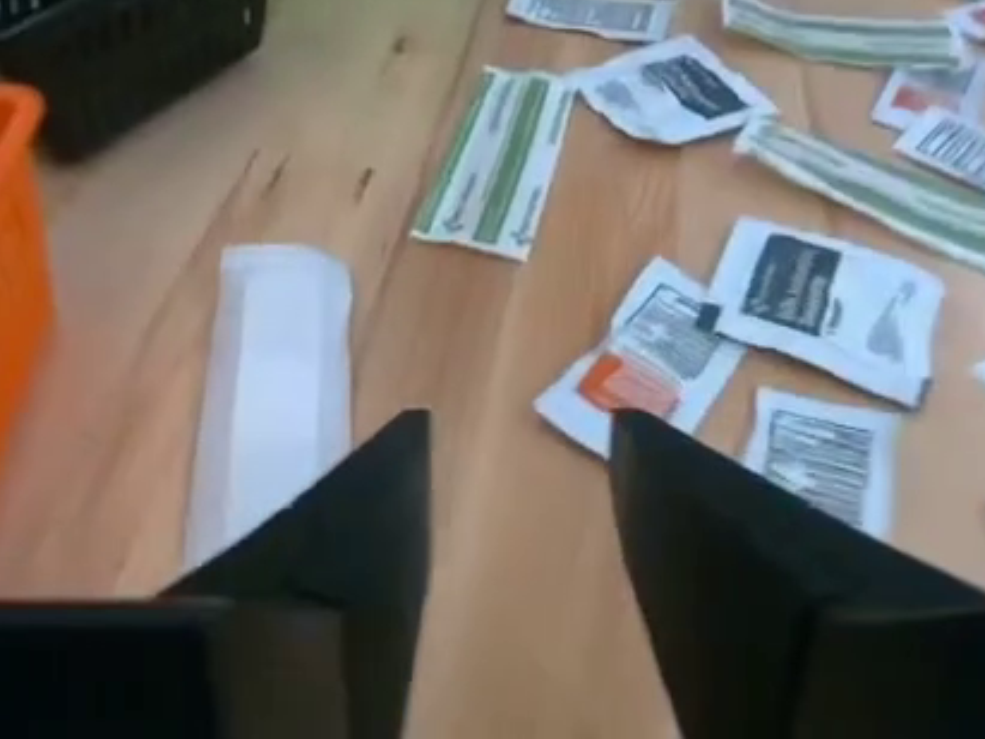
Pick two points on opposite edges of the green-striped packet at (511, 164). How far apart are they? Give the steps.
Real span ≈ 3.3 cm
Opposite edges: (456, 147), (553, 177)
Span in pixels = √((553 − 456)² + (177 − 147)²) = 102 px
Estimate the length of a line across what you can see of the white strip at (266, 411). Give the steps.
Real span ≈ 3.5 cm
Opposite edges: (202, 403), (347, 423)
Span in pixels = √((347 − 202)² + (423 − 403)²) = 146 px
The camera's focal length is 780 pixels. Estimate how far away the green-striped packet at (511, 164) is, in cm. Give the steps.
Depth = focal length × real span ÷ span in pixels = 780 × 3.3 ÷ 102 = 25.2 cm
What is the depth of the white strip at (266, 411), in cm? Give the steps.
Depth = focal length × real span ÷ span in pixels = 780 × 3.5 ÷ 146 = 18.7 cm
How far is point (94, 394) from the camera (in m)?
0.184
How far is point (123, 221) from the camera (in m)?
0.223
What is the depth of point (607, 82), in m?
0.275
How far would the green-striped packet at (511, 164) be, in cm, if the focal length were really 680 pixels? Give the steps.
Depth = focal length × real span ÷ span in pixels = 680 × 3.3 ÷ 102 = 22.0 cm
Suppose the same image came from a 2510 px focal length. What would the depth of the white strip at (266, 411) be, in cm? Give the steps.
Depth = focal length × real span ÷ span in pixels = 2510 × 3.5 ÷ 146 = 60.2 cm
